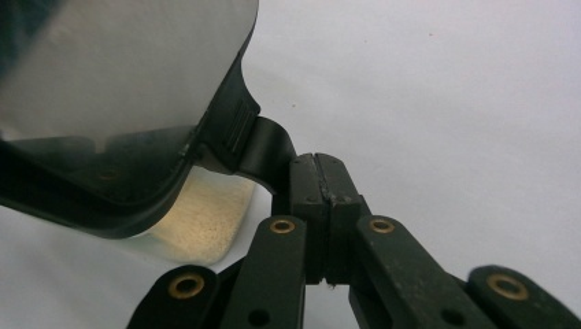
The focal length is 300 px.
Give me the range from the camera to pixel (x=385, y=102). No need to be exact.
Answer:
18 centimeters
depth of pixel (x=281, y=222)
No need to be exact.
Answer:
7 centimeters
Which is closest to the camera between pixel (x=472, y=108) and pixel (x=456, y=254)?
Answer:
pixel (x=456, y=254)
